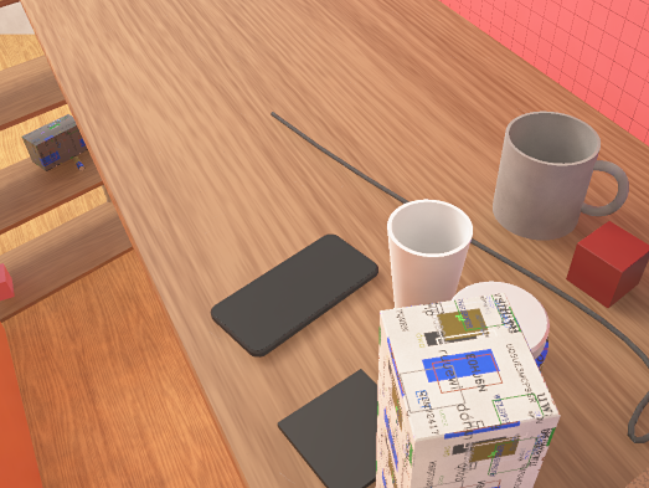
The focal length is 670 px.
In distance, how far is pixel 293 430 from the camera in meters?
0.49

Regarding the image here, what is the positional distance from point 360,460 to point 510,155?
308 mm

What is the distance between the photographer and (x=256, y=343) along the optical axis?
1.812ft

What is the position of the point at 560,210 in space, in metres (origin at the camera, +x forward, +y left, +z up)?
(0.612, -0.222, 0.032)

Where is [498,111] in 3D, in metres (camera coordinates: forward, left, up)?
(0.806, -0.213, 0.162)

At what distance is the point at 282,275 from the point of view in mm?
608

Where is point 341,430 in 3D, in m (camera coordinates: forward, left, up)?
(0.491, -0.013, -0.139)

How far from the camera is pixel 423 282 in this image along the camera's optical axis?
1.653ft

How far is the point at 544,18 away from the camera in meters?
1.06

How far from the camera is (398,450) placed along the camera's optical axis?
1.034ft

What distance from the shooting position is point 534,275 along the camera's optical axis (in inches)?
23.54

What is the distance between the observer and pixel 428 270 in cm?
49.2

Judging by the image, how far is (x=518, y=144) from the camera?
0.66 m
